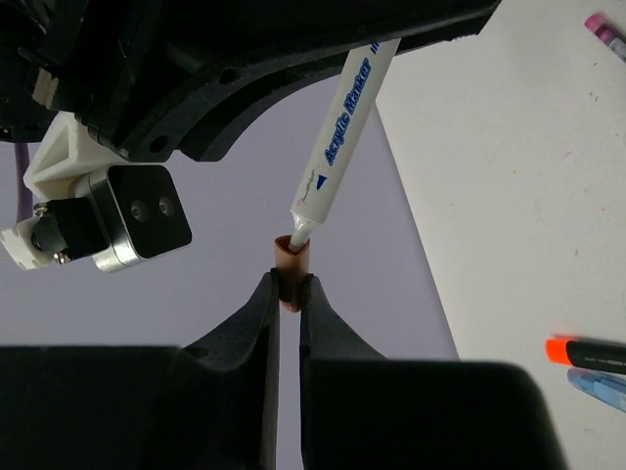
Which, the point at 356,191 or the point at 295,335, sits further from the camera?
the point at 356,191

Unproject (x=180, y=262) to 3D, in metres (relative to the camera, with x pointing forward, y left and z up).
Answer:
(0.668, 0.229, -0.044)

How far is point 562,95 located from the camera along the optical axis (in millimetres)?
334

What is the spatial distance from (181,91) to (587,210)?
0.370m

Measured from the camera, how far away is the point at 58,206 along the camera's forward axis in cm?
14.1

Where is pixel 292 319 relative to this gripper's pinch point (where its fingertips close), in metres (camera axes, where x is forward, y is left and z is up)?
(-0.052, -0.001, -0.003)

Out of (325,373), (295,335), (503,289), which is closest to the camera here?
(325,373)

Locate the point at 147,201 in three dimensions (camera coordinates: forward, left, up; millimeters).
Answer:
(166, 72, 16)

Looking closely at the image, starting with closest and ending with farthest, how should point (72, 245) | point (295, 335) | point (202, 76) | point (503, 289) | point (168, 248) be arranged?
point (295, 335)
point (202, 76)
point (72, 245)
point (168, 248)
point (503, 289)

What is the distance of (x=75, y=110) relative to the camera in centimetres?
11.2

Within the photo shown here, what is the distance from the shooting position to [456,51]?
0.460 metres

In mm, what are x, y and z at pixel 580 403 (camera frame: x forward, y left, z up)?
(417, -296, -183)

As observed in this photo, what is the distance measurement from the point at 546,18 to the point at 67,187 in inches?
15.37

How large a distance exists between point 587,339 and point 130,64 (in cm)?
45.6

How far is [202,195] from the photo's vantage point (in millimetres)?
692

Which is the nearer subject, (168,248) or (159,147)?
(159,147)

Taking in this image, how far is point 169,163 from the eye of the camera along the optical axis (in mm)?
694

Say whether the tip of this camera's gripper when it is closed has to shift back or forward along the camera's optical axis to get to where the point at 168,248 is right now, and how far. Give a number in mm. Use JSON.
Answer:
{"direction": "forward", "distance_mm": 21}

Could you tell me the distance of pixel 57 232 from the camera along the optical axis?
0.458 feet

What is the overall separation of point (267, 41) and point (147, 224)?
0.306ft

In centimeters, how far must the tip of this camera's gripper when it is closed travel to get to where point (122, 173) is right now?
8.4

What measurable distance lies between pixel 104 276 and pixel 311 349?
0.673 metres

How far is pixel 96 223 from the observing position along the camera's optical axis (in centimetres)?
15.1

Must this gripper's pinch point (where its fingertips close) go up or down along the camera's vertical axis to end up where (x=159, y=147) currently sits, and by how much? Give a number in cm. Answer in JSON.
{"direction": "up", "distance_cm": 4.8}

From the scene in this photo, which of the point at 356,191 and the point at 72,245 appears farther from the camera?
the point at 356,191

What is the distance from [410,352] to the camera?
2.246 feet

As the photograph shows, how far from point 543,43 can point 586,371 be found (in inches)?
12.72
